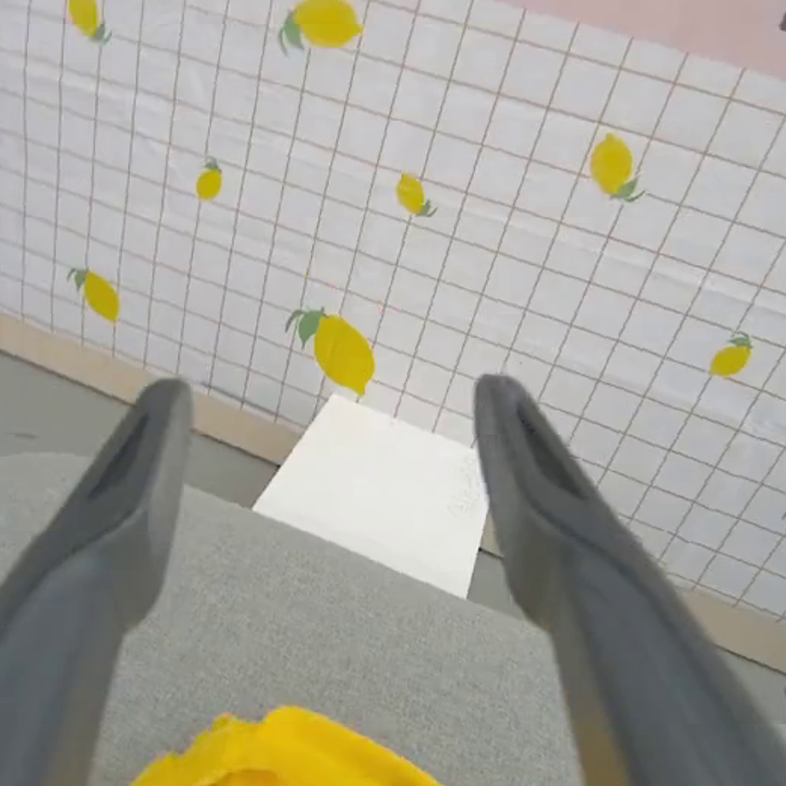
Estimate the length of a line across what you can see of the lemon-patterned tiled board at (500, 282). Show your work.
True span ≈ 45.0 cm
Edges: (448, 435), (589, 24)
Apparent span = sqrt((589 - 448)^2 + (435 - 24)^2) = 435 px
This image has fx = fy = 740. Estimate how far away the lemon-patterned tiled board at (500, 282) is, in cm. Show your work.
Distance = focal length * true span / apparent span = 740 * 45.0 / 435 = 76.6 cm
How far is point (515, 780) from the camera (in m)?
0.29
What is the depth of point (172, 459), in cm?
9.9
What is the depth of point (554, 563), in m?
0.08
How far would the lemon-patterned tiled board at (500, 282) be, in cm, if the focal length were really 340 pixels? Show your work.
Distance = focal length * true span / apparent span = 340 * 45.0 / 435 = 35.2 cm
